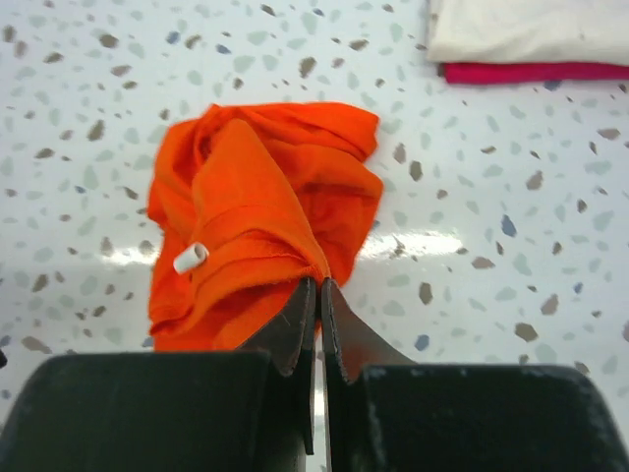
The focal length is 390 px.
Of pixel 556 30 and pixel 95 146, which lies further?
pixel 95 146

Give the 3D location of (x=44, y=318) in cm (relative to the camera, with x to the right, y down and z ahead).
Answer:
(-27.2, 7.4, 37.4)

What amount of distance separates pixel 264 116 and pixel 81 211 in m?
0.21

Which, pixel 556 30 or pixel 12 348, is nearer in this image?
pixel 556 30

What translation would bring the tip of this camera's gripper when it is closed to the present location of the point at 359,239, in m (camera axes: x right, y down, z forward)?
(0.035, -0.020, 0.203)

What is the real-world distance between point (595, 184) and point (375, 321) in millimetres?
251

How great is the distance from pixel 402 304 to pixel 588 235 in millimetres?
190

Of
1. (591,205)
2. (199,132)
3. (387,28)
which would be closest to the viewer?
(199,132)

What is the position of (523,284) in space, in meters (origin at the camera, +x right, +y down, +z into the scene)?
(0.189, 0.040, 0.361)

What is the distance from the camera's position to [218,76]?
1.316 ft

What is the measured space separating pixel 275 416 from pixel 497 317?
356 mm

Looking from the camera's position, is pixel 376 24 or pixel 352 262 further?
pixel 376 24

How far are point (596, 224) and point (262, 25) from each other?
0.39 m

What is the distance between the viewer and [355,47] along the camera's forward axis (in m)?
0.40

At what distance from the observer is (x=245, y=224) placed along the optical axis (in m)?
0.18

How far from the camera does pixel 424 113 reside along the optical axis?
387mm

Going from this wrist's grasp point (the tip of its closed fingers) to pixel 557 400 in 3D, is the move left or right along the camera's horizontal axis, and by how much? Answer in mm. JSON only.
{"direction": "right", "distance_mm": 21}

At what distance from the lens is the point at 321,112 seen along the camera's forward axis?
0.35 m

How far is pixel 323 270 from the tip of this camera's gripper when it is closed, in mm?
13

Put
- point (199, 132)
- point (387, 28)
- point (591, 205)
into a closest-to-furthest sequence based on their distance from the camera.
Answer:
point (199, 132) < point (591, 205) < point (387, 28)

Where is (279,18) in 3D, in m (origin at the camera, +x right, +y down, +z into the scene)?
(-0.045, -0.238, 0.408)

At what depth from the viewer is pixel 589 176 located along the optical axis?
372 millimetres

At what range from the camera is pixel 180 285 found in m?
0.34

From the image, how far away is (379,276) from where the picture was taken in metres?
0.37

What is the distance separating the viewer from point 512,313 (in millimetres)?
358

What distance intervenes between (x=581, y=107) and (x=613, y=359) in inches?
9.60

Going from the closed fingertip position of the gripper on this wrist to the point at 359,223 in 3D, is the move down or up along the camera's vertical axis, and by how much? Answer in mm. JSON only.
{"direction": "up", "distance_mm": 35}
